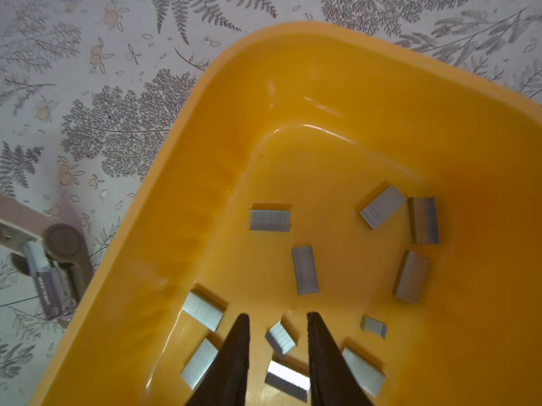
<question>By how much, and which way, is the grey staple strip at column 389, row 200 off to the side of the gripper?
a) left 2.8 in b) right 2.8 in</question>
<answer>b</answer>
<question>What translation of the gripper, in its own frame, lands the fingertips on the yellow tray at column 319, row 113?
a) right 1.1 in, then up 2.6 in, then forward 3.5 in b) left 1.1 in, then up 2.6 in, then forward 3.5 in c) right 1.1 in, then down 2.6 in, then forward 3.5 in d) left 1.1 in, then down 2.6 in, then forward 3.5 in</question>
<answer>a</answer>
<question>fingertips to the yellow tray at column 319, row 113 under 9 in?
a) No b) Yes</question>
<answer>b</answer>
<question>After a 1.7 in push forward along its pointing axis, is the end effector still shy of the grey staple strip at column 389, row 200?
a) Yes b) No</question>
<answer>a</answer>
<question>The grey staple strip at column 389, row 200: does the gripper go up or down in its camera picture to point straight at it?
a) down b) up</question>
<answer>b</answer>
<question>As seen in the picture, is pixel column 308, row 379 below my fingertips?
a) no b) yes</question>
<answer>b</answer>
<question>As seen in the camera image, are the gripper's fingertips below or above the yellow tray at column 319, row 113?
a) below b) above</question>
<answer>a</answer>
